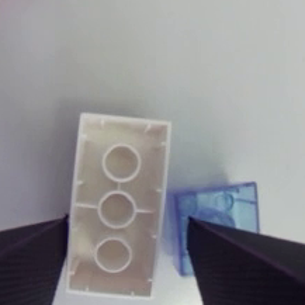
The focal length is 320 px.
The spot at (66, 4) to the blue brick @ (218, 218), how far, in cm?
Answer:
11.5
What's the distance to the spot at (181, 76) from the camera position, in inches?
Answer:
5.4
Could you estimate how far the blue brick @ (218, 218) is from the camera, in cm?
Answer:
12.2
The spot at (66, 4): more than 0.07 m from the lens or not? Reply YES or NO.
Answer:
YES
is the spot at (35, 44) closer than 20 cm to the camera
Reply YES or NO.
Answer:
YES
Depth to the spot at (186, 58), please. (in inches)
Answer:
5.5
